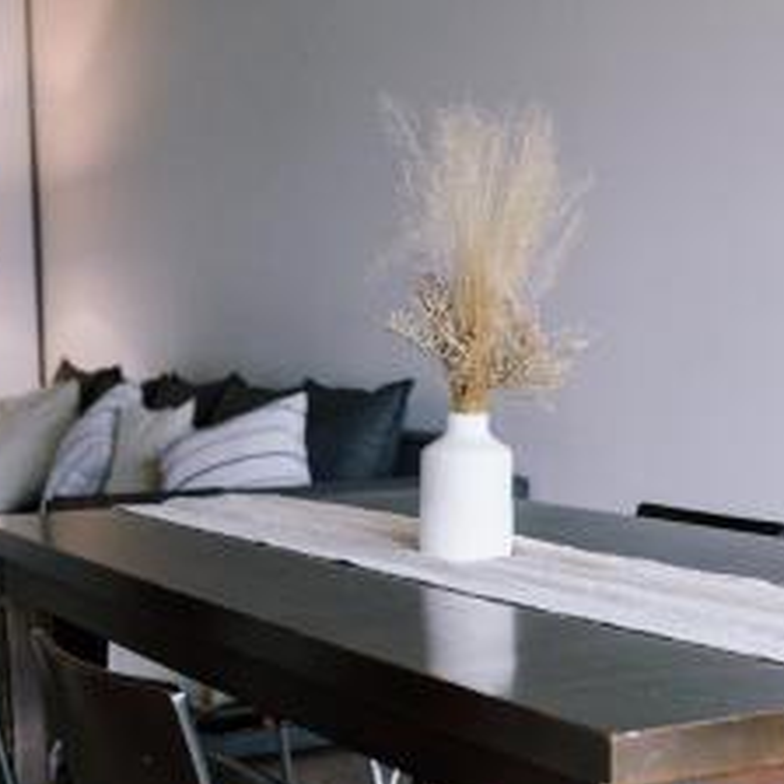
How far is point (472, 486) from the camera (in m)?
2.412
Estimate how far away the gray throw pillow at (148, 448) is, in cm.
530.1
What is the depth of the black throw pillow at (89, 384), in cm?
651.6
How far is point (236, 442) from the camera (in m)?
4.684
